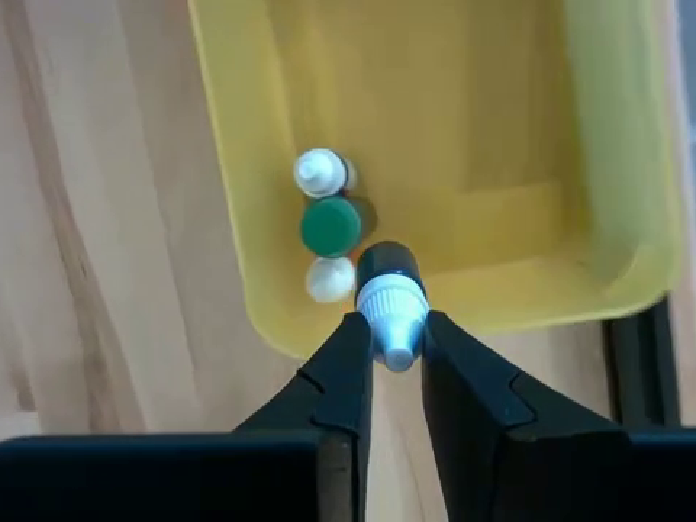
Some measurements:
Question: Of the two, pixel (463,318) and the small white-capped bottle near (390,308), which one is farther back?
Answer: That would be pixel (463,318).

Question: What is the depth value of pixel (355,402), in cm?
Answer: I'd say 6.6 centimetres.

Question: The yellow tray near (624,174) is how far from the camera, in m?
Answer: It's about 0.154 metres away.

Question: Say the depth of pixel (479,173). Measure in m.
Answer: Pixel (479,173) sits about 0.196 metres away.

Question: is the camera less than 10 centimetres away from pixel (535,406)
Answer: Yes.

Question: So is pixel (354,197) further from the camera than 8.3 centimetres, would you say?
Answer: Yes.

